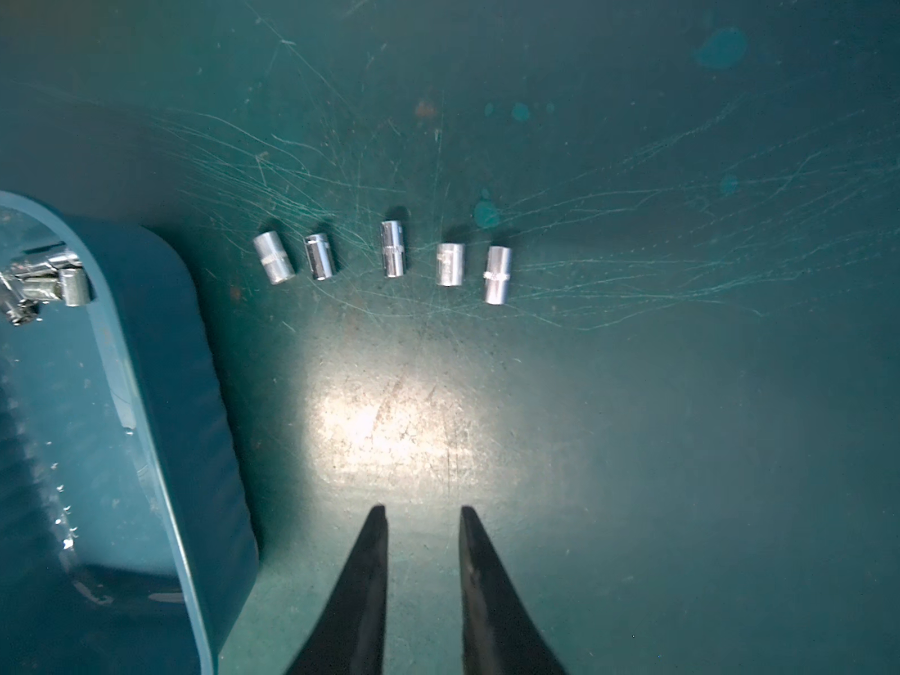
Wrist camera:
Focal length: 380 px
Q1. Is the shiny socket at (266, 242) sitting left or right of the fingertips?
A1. left

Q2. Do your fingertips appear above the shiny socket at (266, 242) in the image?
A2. no

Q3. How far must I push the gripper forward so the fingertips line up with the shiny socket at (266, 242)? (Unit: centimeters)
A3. 12.4 cm

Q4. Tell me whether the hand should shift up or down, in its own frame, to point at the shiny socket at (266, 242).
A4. up

